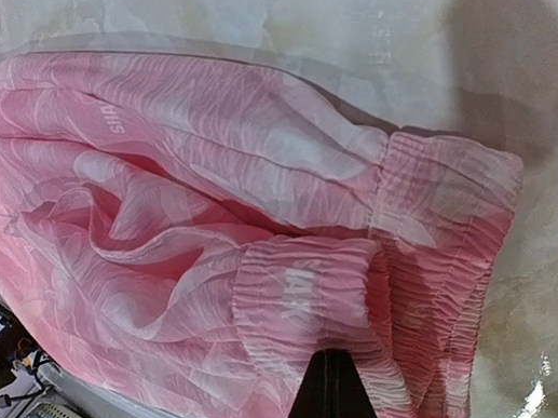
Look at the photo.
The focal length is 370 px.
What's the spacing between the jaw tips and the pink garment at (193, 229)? Approx. 7.4cm.
